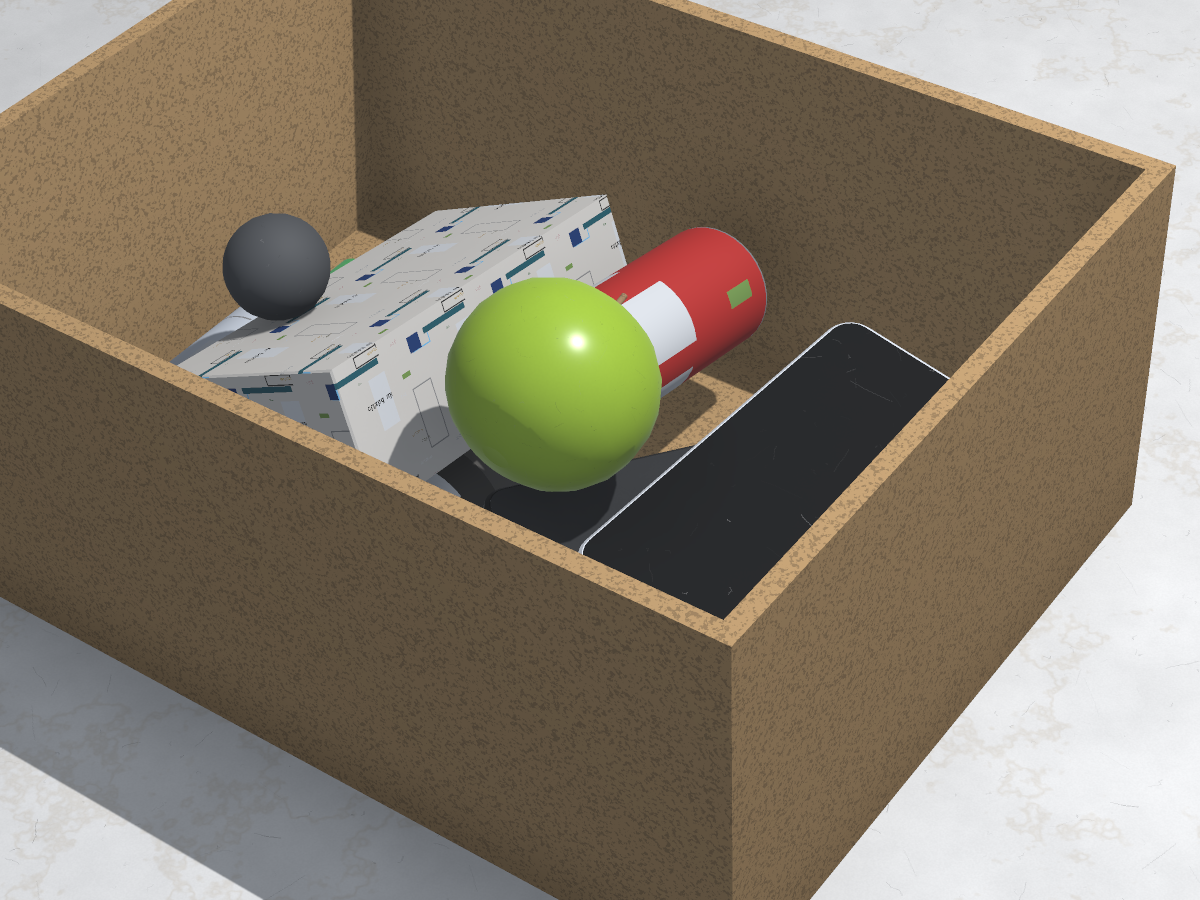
I need the depth offset of the ball @ <276, 266> relative to point <549, 710>, please. Tell me briefly.

Roughly 15.2 cm.

I need the depth offset of point <698, 60> relative to point <278, 513>, please. Tell me briefly.

Roughly 17.3 cm.

I need the depth offset of point <1105, 126> relative to point <83, 244>, please. Tell me briefly.

Roughly 20.7 cm.

Compute the depth of point <182, 244> in camera coordinates. Tell me briefly.

About 113.8 cm from the camera.

how far is it the ball @ <276, 266> to point <182, 244>
Tell me briefly.

Around 12.8 cm, point to point.

Let me know whether point <962, 226> is farther from the camera than 40 cm. Write 1 for yes and 0 for no.

1

Straight-line distance, point <83, 244> to point <698, 60>? Tell me briefly.

About 26.5 cm apart.

